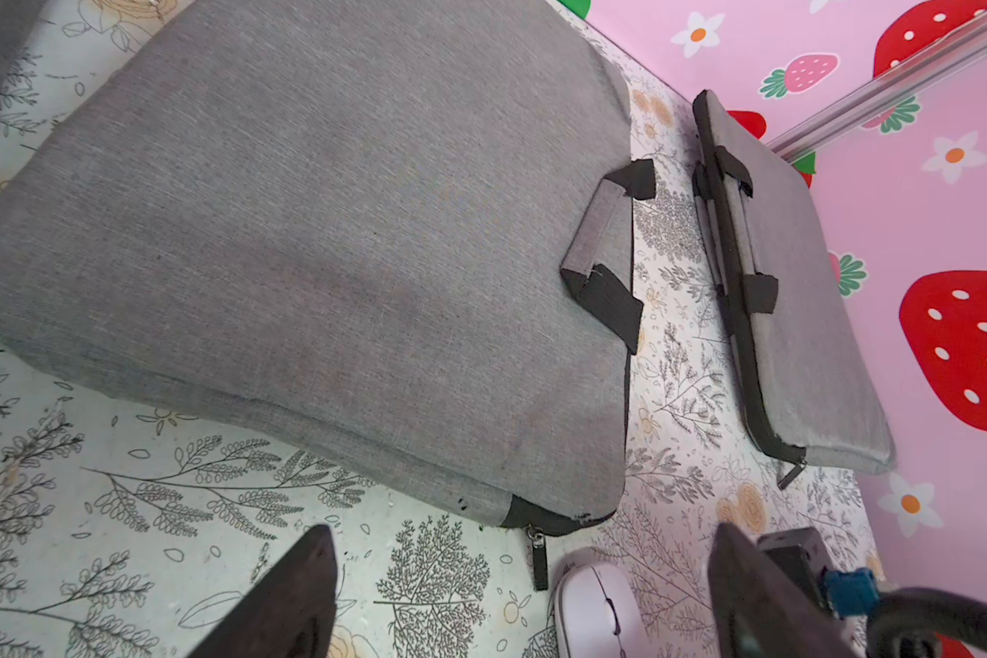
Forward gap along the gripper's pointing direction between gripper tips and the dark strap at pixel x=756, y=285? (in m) 0.354
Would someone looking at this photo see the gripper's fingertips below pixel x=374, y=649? no
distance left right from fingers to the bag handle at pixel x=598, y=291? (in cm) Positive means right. +4.4
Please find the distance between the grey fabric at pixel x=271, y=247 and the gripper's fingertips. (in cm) 16.5
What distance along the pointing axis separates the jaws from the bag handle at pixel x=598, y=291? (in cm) 21.3
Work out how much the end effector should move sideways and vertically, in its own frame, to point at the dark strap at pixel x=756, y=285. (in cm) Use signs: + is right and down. (+21.9, +15.0)
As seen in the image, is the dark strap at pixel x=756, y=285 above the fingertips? yes
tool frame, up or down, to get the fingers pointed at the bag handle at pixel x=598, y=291 down
